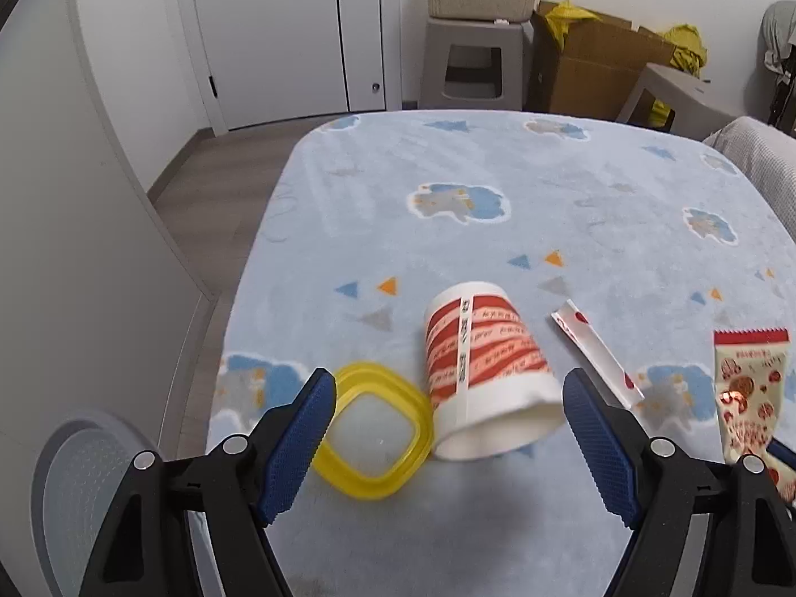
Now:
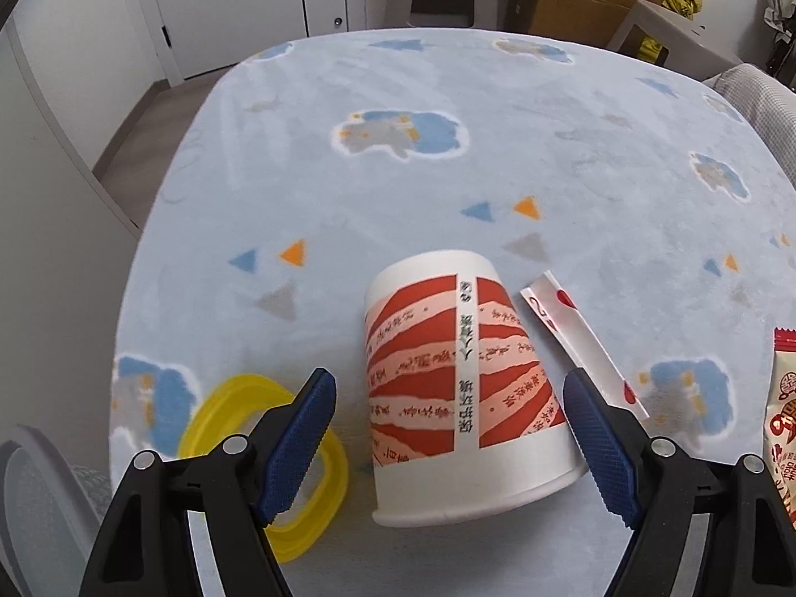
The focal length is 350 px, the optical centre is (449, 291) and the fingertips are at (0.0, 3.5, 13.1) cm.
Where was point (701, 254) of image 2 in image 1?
[688, 288]
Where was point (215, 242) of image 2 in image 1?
[319, 273]
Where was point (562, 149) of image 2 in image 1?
[579, 214]
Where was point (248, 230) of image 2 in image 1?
[348, 267]
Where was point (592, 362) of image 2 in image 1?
[603, 362]
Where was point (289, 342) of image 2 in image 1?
[388, 346]
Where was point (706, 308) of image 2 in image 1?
[692, 328]
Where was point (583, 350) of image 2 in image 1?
[596, 354]
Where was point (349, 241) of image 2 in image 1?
[429, 279]
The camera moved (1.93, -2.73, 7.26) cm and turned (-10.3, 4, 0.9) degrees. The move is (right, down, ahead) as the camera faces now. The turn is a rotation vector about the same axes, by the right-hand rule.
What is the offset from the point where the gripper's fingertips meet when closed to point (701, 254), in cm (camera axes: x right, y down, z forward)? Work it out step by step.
Same point in image 1: (688, 288)
Lens distortion: noticeable, but triangulation still works here
Corrected for the turn = (688, 288) rotated by (10.3, -4, -0.9) degrees = (657, 222)
Parallax in x = 657 - 701 = -44 px
Pixels from centre = 657 - 449 = 208 px
Depth = (focal length × move right - pixels from centre × move ahead) / parallax = (350 × 1.93 - 208 × 7.26) / (-44) = (675.5 - 1510.08) / (-44) = -834.58 / (-44) = 19.0 cm
Right of the camera ≈ 17.1 cm
Down from the camera ≈ -2.5 cm
From the fingertips = (right, down, depth) - fingertips = (17.1, -2.5, 19.0) - (0.0, 3.5, 13.1) = (17.1, -6.0, 5.9) cm
Between the fingers? no
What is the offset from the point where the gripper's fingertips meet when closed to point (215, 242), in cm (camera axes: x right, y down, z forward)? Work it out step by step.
Same point in image 1: (319, 273)
Lens distortion: too large to triangulate
Estimated depth ≈ 16.8 cm
Right of the camera ≈ -13.5 cm
Down from the camera ≈ -2.8 cm
From the fingertips = (right, down, depth) - fingertips = (-13.5, -2.8, 16.8) - (0.0, 3.5, 13.1) = (-13.5, -6.3, 3.7) cm
Between the fingers? no
